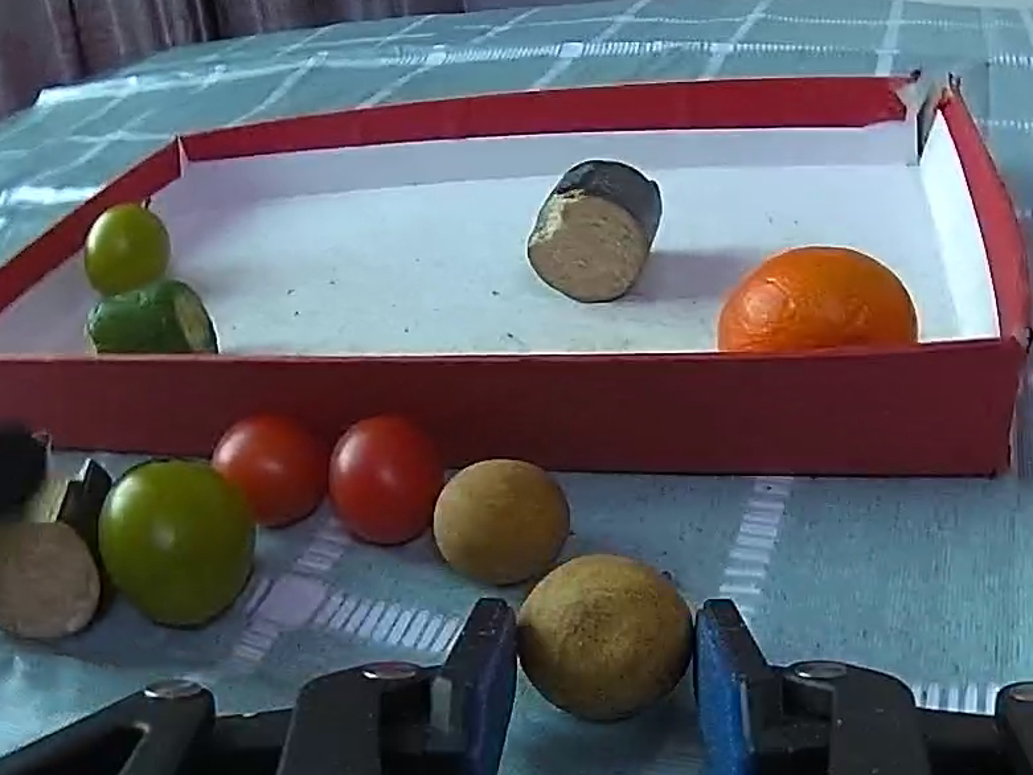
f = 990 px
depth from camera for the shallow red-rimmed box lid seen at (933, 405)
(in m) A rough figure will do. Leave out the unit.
0.20
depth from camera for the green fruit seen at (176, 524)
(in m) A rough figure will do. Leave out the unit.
0.18
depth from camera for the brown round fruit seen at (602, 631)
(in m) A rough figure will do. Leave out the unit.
0.13
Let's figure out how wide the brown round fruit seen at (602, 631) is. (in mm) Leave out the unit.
24
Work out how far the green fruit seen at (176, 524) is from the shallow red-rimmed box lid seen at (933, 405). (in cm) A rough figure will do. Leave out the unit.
16
